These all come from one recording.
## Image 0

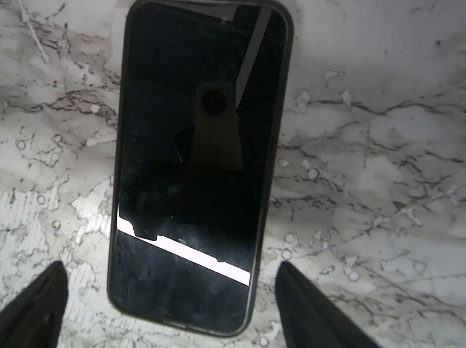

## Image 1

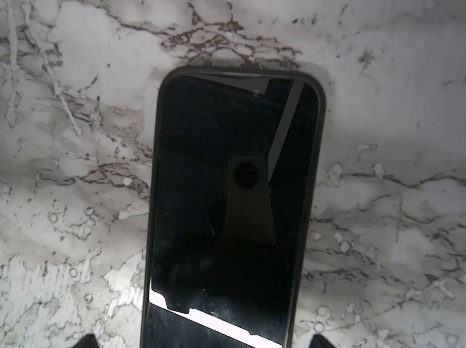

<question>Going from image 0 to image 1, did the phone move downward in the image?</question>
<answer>yes</answer>
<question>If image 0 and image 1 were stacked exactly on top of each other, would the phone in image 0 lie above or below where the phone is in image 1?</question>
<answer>above</answer>
